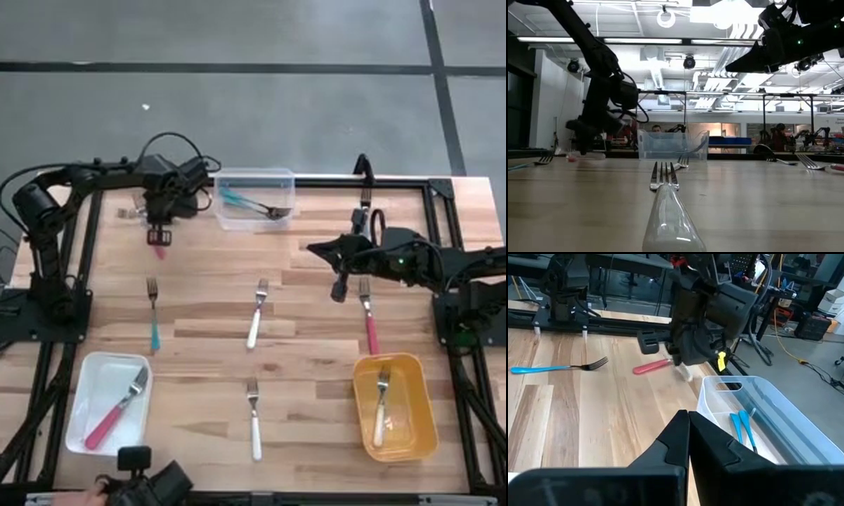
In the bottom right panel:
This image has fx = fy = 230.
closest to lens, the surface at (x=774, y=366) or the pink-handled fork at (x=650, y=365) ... pink-handled fork at (x=650, y=365)
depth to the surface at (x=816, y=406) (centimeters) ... 236.2
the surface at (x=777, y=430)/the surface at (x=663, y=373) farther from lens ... surface at (x=663, y=373)
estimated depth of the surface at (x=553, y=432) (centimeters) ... 31.5
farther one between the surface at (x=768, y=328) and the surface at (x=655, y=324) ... surface at (x=768, y=328)
